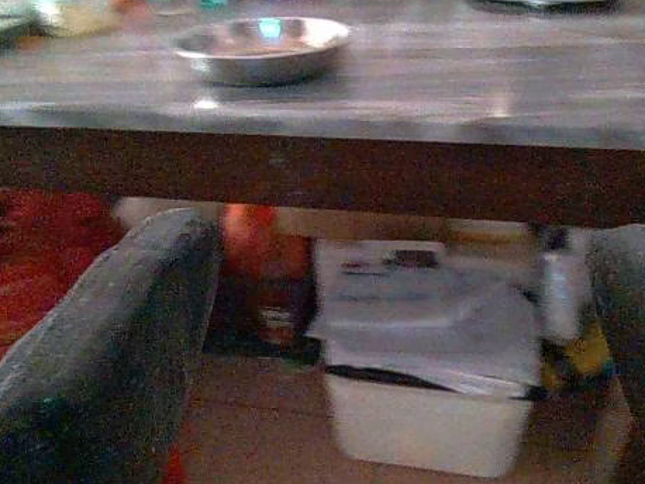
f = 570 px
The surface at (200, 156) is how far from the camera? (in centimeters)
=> 44
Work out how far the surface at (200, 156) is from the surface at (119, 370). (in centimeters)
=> 39
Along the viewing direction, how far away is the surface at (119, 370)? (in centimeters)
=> 6
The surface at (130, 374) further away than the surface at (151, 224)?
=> No
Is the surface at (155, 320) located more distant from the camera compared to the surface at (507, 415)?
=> No
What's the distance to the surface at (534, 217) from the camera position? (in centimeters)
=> 41
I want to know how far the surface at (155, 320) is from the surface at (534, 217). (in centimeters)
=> 38
